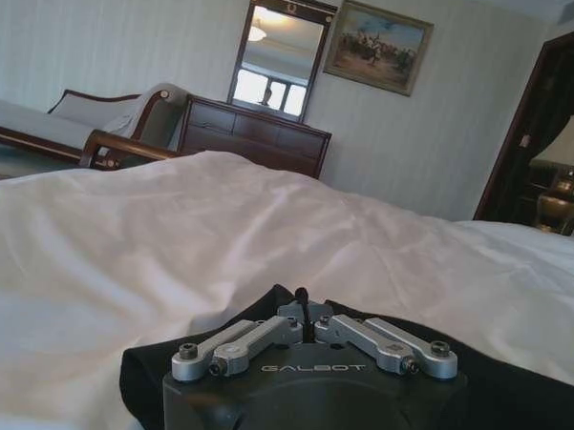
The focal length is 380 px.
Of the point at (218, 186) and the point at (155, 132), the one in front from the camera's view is the point at (218, 186).
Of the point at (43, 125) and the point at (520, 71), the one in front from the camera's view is the point at (43, 125).
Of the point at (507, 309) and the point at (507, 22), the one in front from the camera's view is the point at (507, 309).
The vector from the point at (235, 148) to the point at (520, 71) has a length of 2.6 m.
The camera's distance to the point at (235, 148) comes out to 3.0 m.
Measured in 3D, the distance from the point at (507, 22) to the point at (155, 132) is 3.1 m.
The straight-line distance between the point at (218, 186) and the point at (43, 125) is 2.6 m.
